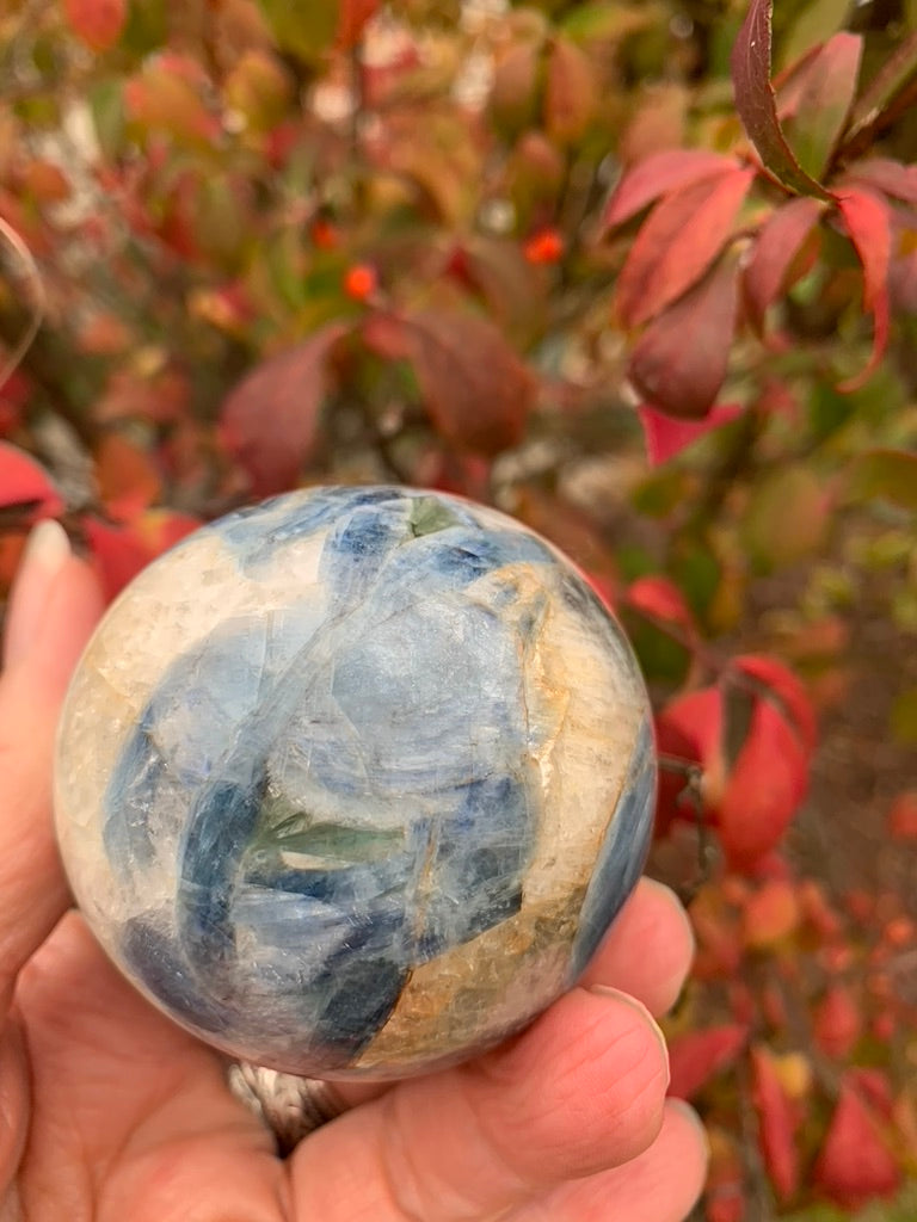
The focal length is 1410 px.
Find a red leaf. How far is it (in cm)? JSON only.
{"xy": [745, 764], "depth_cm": 17.8}
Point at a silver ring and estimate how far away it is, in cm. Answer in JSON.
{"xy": [285, 1102], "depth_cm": 18.5}
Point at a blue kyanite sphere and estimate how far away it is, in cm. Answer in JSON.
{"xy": [355, 781], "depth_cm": 13.3}
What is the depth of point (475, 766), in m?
0.13
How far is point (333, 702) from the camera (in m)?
0.14
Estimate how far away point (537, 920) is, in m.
0.14
